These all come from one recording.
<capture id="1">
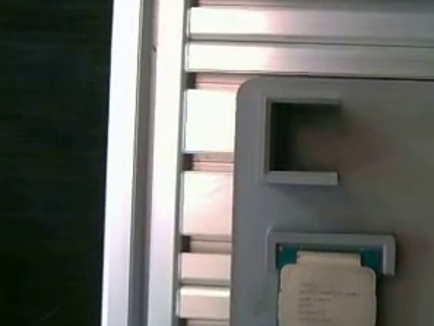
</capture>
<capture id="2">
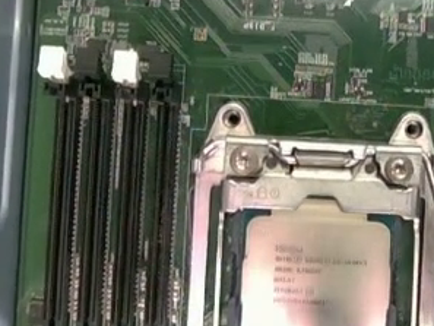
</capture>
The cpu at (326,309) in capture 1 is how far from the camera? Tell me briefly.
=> About 25.6 centimeters from the camera.
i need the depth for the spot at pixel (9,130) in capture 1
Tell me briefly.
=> The camera is 120.5 centimeters from the spot at pixel (9,130) in capture 1.
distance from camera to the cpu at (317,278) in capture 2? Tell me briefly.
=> Roughly 17.1 centimeters.
